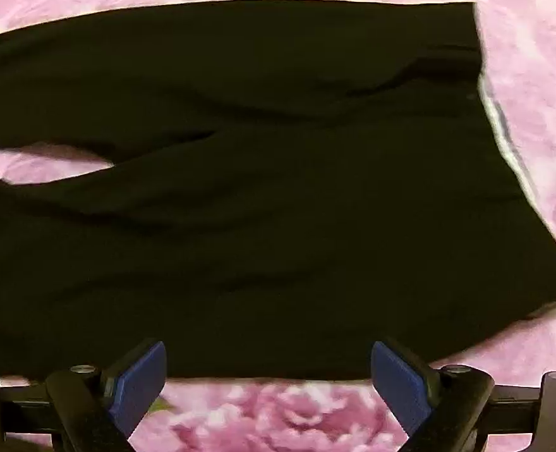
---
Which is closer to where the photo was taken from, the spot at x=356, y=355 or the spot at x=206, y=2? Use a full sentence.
Of the spot at x=206, y=2 and the spot at x=356, y=355, the one nearer the lens is the spot at x=356, y=355.
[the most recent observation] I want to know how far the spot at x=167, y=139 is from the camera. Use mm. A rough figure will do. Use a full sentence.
In camera coordinates, the spot at x=167, y=139 has a depth of 445 millimetres.
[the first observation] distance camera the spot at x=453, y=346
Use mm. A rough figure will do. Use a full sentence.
Relative to the camera, the spot at x=453, y=346 sits at a depth of 369 millimetres.
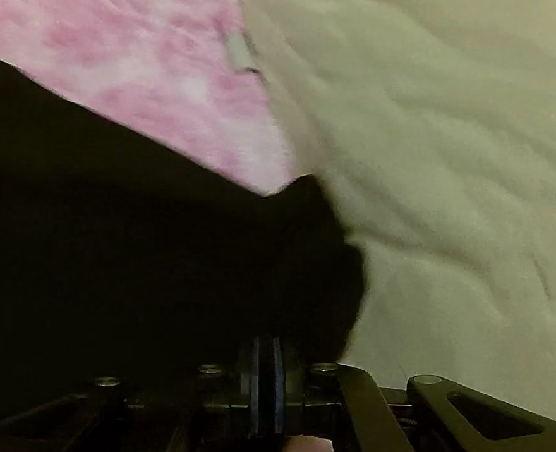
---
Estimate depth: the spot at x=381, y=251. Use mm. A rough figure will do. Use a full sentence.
Seen from the camera, the spot at x=381, y=251 lies at a depth of 214 millimetres.
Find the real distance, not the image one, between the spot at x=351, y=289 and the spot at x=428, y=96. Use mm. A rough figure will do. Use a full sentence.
As the crow flies, the spot at x=351, y=289 to the spot at x=428, y=96 is 97 millimetres.
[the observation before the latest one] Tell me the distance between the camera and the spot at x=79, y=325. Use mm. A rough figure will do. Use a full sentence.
From the lens, the spot at x=79, y=325 is about 380 millimetres away.
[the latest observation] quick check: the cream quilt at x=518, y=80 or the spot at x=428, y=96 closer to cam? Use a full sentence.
When the cream quilt at x=518, y=80 and the spot at x=428, y=96 are compared by distance to the camera, the closer is the cream quilt at x=518, y=80.
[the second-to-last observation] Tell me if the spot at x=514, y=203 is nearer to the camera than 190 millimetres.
No
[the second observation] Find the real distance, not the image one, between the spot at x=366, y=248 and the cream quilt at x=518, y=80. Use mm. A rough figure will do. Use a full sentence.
Between the spot at x=366, y=248 and the cream quilt at x=518, y=80, the distance is 106 millimetres.
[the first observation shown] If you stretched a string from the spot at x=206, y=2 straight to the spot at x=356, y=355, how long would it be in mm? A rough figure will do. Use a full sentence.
A straight line from the spot at x=206, y=2 to the spot at x=356, y=355 would be 432 millimetres long.
